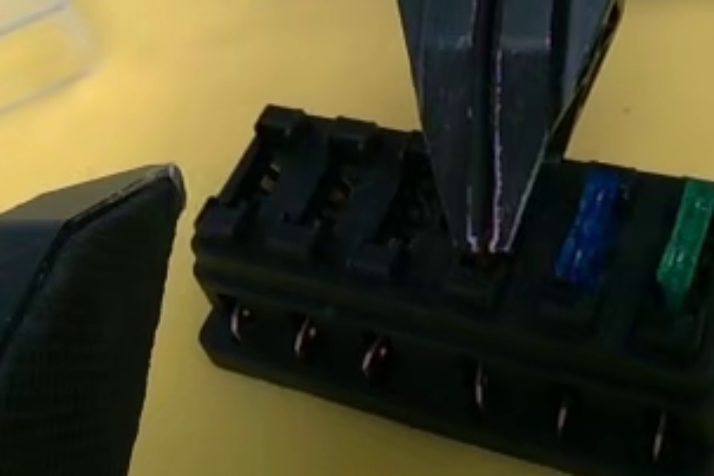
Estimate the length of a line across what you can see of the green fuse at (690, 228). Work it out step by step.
True span ≈ 1.9 cm
Edges: (666, 304), (706, 183)
Apparent span = sqrt((706 - 666)^2 + (304 - 183)^2) = 127 px
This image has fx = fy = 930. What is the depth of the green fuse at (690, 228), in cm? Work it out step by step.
Depth = focal length * true span / apparent span = 930 * 1.9 / 127 = 13.9 cm
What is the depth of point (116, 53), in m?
0.24
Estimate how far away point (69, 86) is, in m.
0.23
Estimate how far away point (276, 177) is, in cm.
16.4
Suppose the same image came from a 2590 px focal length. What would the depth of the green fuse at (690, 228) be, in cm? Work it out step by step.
Depth = focal length * true span / apparent span = 2590 * 1.9 / 127 = 38.7 cm
